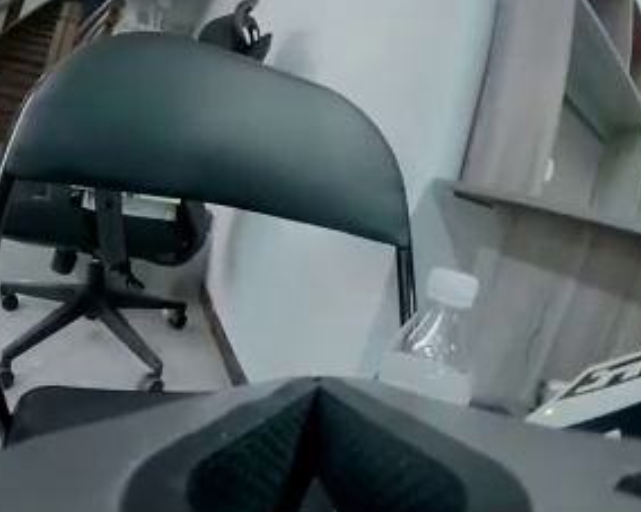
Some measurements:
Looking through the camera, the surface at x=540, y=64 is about 15 inches away.
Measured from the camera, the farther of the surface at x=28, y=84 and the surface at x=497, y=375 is the surface at x=28, y=84.
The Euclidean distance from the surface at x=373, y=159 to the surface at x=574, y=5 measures 17 inches.
